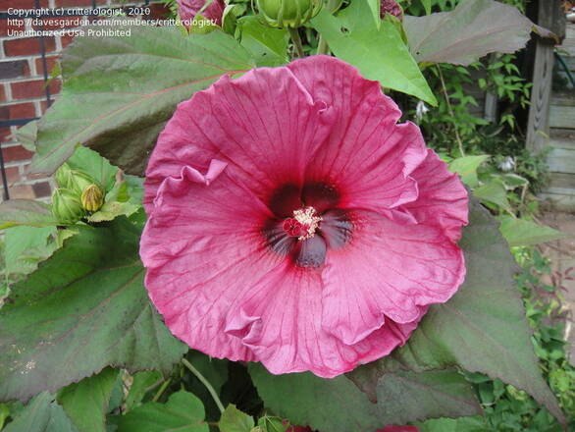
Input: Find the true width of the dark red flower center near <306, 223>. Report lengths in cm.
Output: About 5.6 cm
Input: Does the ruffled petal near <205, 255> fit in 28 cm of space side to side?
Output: Yes
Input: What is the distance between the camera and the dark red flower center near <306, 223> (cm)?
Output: About 62.7 cm
